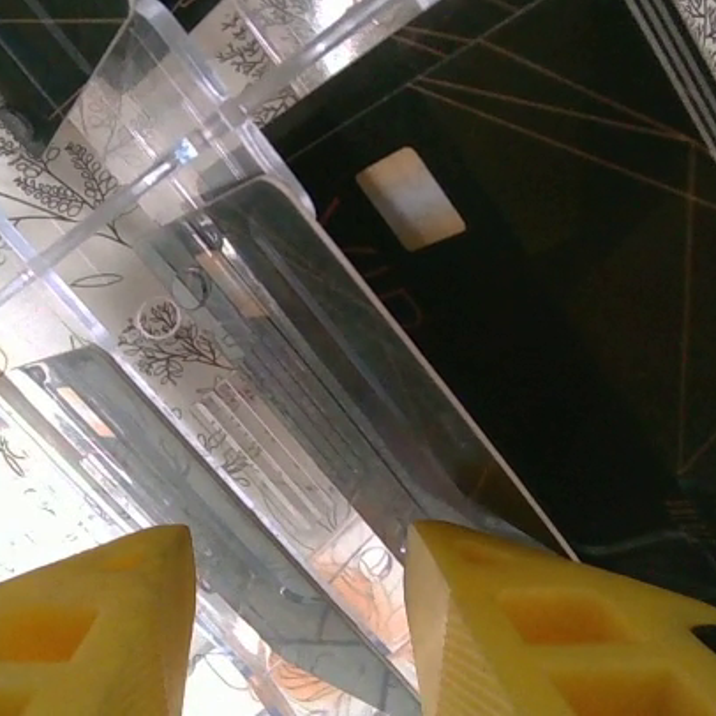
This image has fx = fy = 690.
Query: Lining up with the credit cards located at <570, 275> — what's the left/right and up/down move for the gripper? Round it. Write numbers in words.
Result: three centimetres to the right, four centimetres up
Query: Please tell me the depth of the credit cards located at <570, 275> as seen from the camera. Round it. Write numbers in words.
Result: seven centimetres
